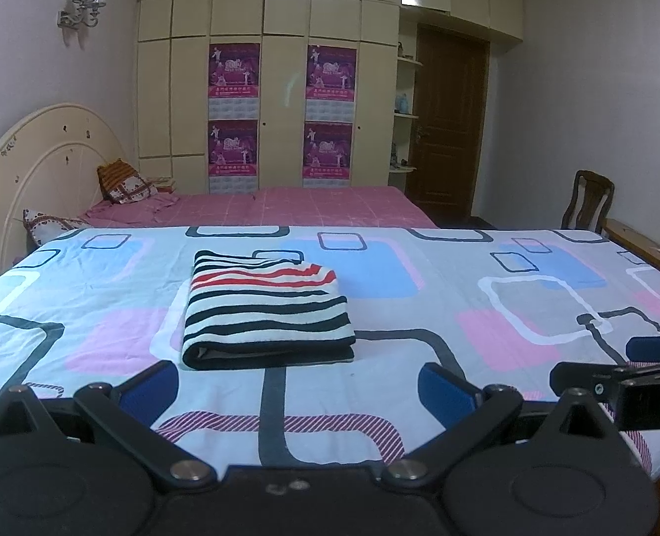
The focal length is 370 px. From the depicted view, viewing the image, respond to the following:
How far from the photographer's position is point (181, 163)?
2.685m

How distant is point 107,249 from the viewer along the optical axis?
2.277 ft

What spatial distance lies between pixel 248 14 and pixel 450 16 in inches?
66.67

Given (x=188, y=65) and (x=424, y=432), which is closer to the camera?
(x=424, y=432)

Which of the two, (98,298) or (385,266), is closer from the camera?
(98,298)

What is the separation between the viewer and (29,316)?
42.3 cm

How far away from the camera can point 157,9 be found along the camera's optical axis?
208.0 centimetres

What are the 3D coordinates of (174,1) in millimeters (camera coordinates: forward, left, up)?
(2084, 1133, 2061)

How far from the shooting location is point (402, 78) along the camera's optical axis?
3044 mm

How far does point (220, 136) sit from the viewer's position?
266.5 centimetres

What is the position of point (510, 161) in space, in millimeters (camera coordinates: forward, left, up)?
(3149, -1752, 1027)

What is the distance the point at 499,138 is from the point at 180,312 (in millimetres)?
3637

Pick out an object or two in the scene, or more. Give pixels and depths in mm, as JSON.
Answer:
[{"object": "round headboard", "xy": [41, 173], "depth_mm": 1184}, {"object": "patterned sheet", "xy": [408, 337], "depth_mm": 514}, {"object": "pink cover", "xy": [269, 205], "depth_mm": 1948}, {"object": "wooden chair", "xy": [588, 201], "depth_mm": 2188}]

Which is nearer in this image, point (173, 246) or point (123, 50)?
point (173, 246)

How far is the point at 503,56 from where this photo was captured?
2969 mm

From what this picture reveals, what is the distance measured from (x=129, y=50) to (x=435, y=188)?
304.0cm

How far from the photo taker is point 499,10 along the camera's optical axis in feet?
8.229

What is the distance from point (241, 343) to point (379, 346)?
0.608 ft
